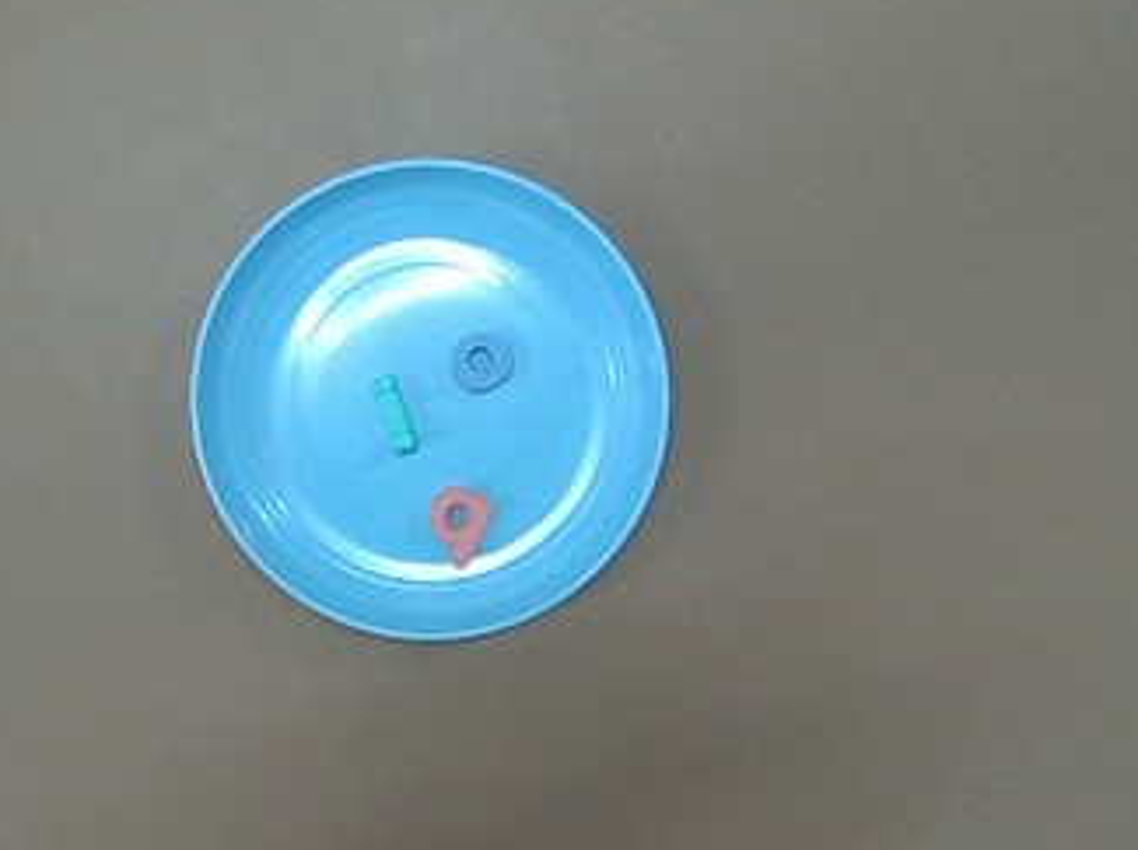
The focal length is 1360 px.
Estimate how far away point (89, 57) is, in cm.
56.0
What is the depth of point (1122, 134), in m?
0.57
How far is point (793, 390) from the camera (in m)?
0.58
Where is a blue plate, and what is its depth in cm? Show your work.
Position in the image: (435, 383)
Endpoints: (430, 162), (430, 638)
Size in pixels = 638 - 162 = 476 px
Physical size: about 19.6 cm
Depth = focal length * physical size / size in pixels = 1360 * 19.6 / 476 = 56.0 cm
